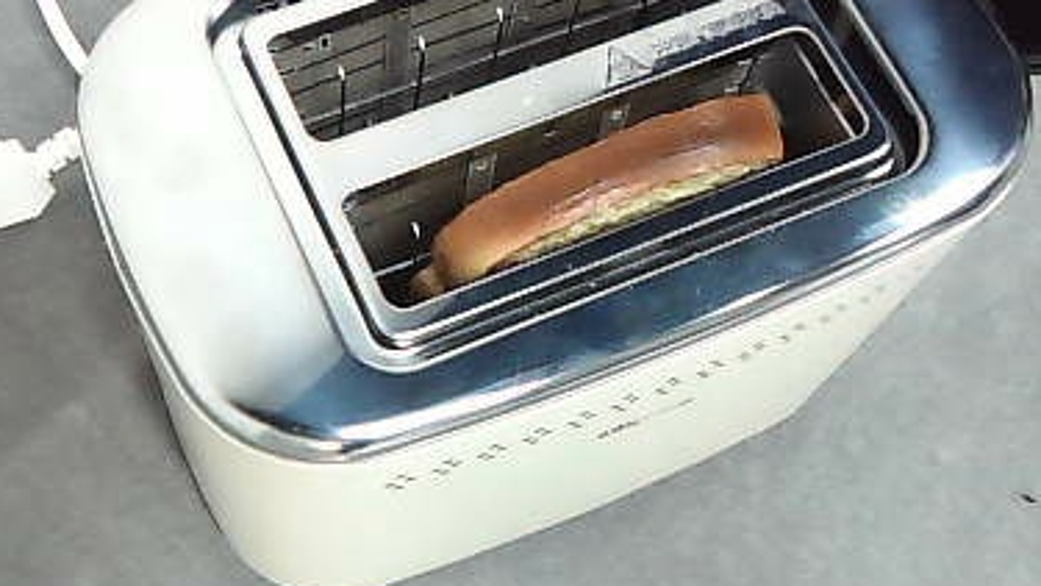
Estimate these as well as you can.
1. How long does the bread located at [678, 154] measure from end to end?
That's around 10.2 cm.
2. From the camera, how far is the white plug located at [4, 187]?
It's roughly 51.8 cm from the lens.
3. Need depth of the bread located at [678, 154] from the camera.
It's 32.7 cm away.
